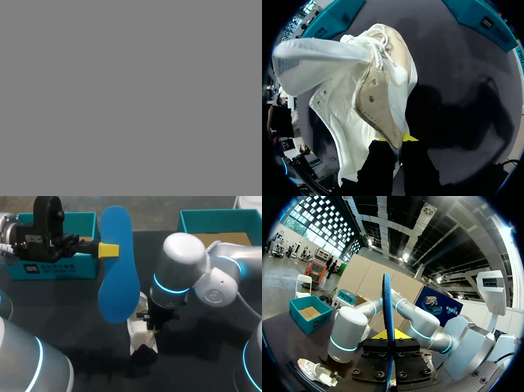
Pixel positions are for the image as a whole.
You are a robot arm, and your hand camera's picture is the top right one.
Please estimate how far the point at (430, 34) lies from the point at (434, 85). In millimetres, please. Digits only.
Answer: 138
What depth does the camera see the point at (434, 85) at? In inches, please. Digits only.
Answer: 6
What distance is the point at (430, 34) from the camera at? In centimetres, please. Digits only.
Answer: 16
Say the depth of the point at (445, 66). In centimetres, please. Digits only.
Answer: 16
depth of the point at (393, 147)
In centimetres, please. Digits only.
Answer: 8
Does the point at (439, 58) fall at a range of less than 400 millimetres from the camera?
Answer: yes
